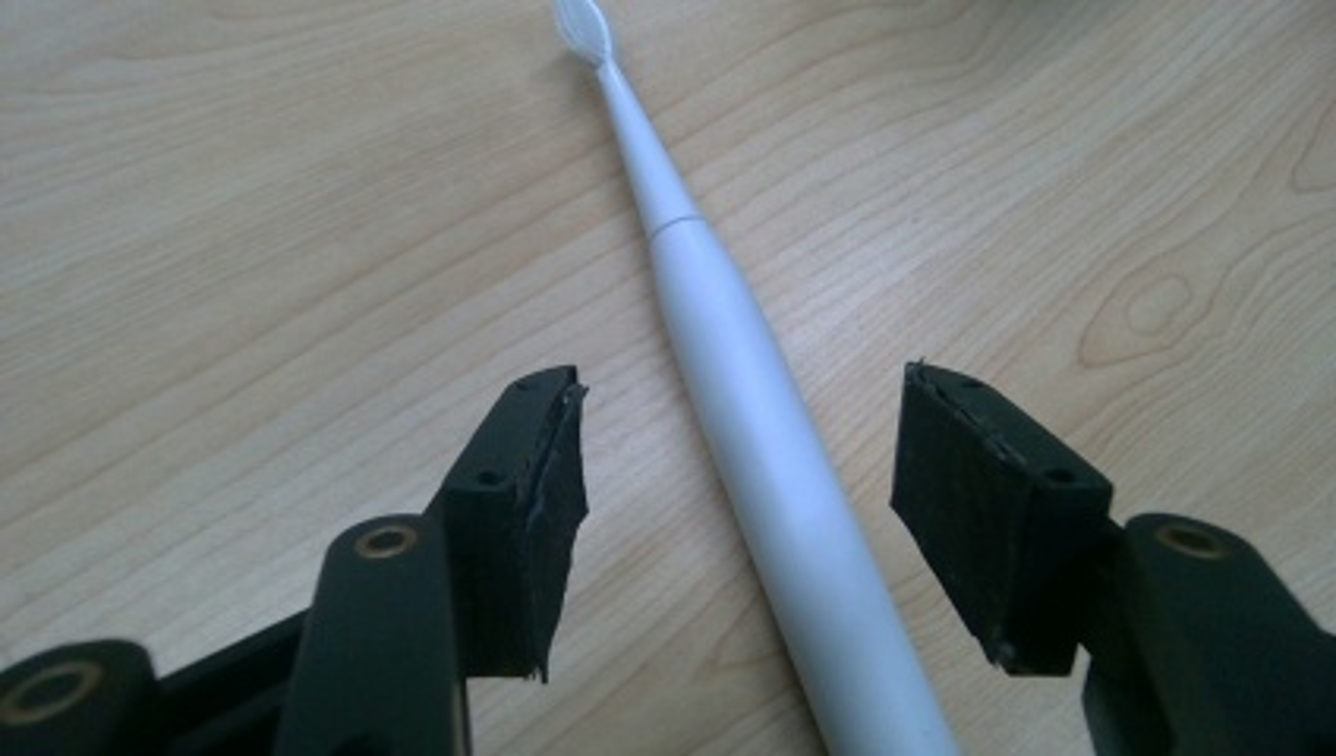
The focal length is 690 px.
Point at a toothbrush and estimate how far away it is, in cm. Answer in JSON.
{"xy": [846, 637], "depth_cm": 14.0}
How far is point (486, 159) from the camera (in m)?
0.19
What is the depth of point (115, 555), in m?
0.16
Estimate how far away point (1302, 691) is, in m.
0.05
